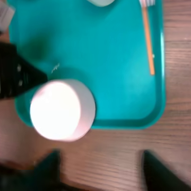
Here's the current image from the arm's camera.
In the end effector frame, the vertical misalignment between the approach axis and the fork at x=148, y=42 is 31mm up.
Taken left-right from the claw, the fork at x=148, y=42 is located 78mm right.
The axial distance from the jaws to the fork at x=148, y=42 is 223mm.
